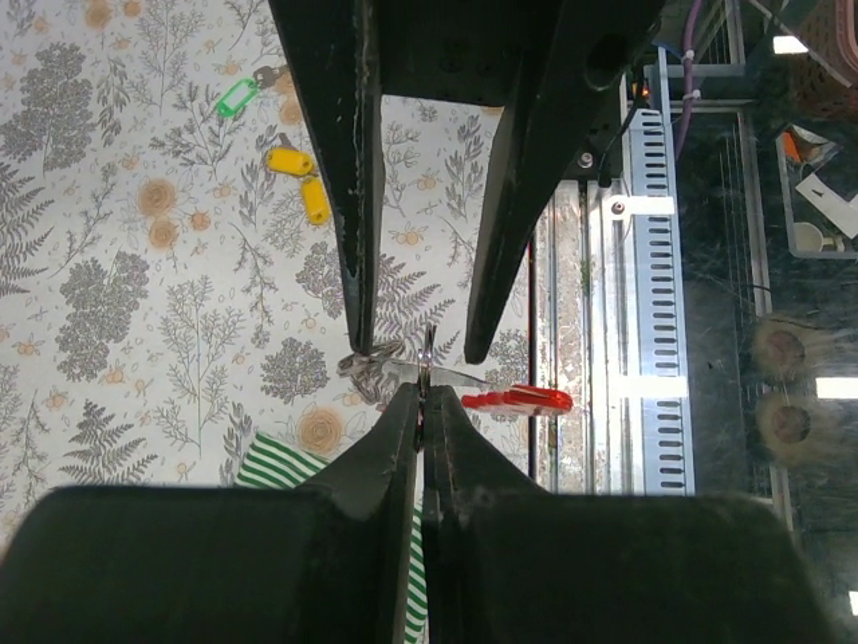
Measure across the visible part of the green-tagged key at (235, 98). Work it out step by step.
Physical size ≈ 5.0 cm
Edges: (220, 114), (254, 80)
Apparent size = √((254 − 220)² + (114 − 80)²) = 48 px
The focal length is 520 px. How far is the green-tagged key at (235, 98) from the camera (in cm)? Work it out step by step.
Depth = focal length × physical size / apparent size = 520 × 5.0 / 48 = 54.2 cm
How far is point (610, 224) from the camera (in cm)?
47.6
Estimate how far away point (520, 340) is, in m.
0.460
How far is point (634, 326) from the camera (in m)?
0.454
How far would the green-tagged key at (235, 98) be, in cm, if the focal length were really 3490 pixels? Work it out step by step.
Depth = focal length × physical size / apparent size = 3490 × 5.0 / 48 = 363.5 cm
